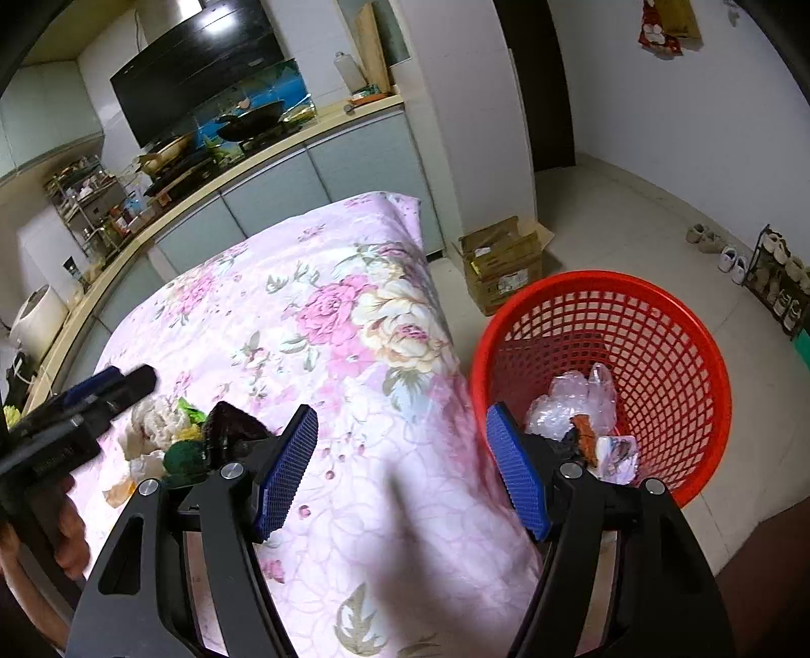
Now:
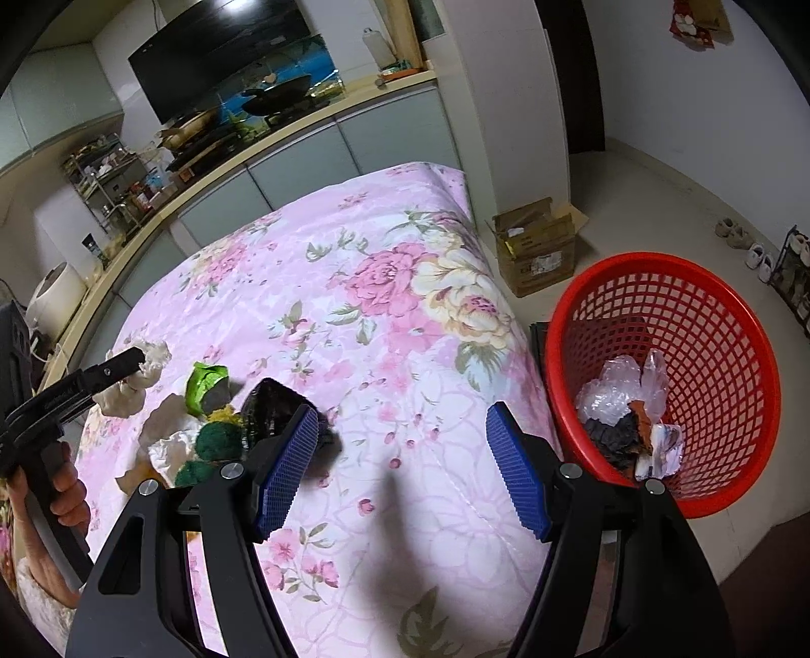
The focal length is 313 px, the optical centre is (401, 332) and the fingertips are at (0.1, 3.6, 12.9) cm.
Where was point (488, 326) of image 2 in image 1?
[417, 352]
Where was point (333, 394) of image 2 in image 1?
[281, 415]
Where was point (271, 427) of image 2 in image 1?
[224, 442]
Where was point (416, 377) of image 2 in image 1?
[348, 399]
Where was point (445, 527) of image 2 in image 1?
[367, 530]
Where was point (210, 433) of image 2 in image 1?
[182, 450]
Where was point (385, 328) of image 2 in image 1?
[326, 356]
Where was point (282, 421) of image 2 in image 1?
[235, 438]
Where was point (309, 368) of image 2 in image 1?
[263, 392]
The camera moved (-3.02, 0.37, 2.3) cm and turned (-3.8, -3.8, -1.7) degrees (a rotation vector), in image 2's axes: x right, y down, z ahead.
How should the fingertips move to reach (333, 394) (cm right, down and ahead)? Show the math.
Same point in image 1: (281, 415)
Lens distortion: too large to triangulate
Estimated depth ≈ 19.4 cm
Right of the camera ≈ -4.4 cm
Down from the camera ≈ 4.0 cm
Offset = (right, down, depth) - fingertips = (-4.4, 4.0, 19.4) - (0.1, 3.6, 12.9) = (-4.5, 0.4, 6.5) cm
Between the fingers? no
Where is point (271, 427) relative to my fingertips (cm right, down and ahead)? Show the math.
Same point in image 1: (224, 442)
Lens distortion: too large to triangulate
Estimated depth ≈ 14.2 cm
Right of the camera ≈ -6.5 cm
Down from the camera ≈ 4.8 cm
Offset = (right, down, depth) - fingertips = (-6.5, 4.8, 14.2) - (0.1, 3.6, 12.9) = (-6.6, 1.2, 1.3) cm
Between the fingers? no
